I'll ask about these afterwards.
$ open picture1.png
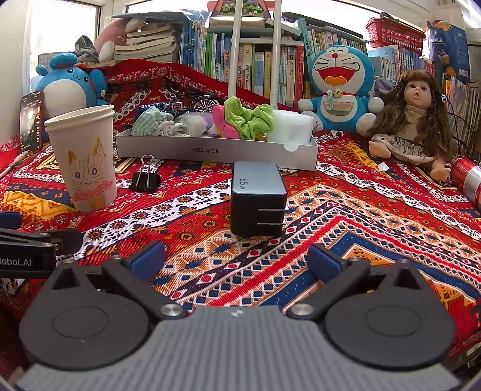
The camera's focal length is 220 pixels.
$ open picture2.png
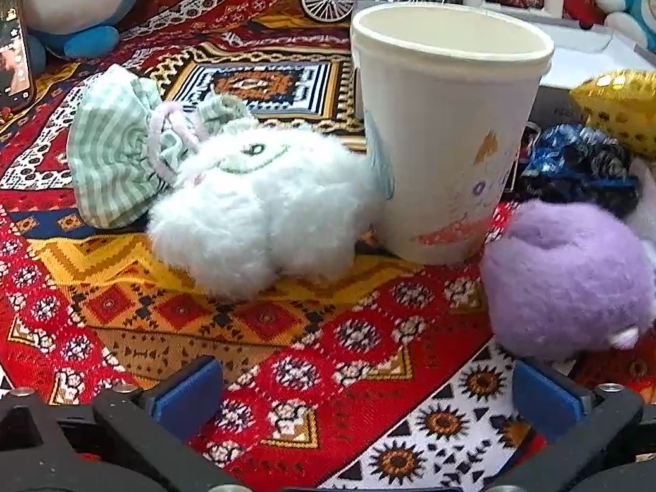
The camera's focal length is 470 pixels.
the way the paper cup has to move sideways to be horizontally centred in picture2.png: left.
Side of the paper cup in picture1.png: left.
